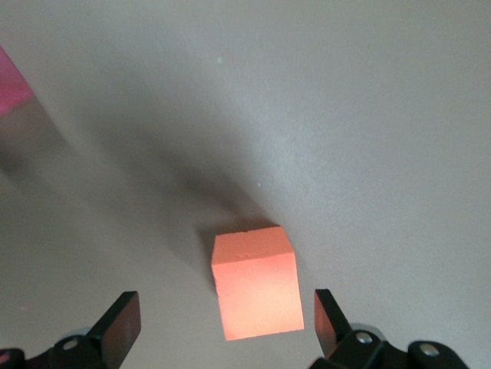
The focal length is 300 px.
> What's the approach distance from the fingertips to the orange block at 253,263?
37 millimetres
> does the gripper need to shift left to line up with the orange block at 253,263
True or false?
False
